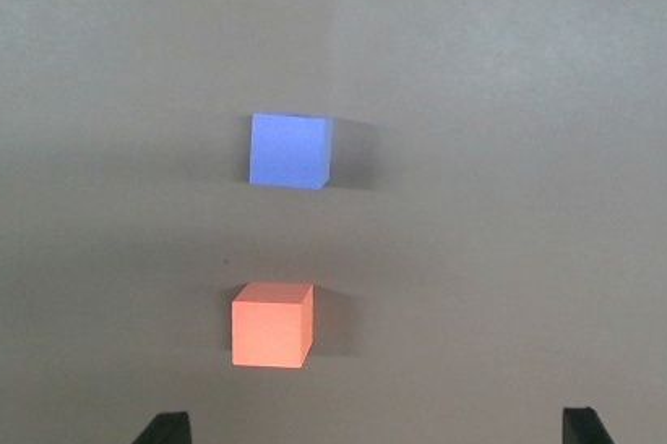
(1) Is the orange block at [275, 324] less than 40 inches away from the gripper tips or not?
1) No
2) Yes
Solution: 2
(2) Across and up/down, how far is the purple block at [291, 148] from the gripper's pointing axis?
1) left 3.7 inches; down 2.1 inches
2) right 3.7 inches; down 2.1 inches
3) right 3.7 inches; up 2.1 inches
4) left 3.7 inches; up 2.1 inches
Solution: 4
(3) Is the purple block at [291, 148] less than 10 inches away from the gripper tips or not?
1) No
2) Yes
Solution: 1
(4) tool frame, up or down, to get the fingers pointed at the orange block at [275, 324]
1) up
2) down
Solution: 2
